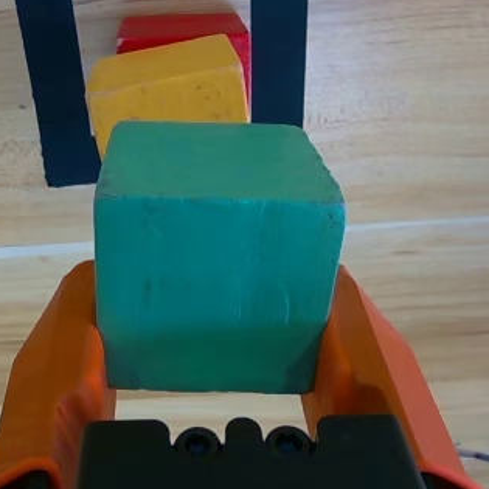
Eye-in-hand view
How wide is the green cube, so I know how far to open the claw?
Approximately 4.0 centimetres.
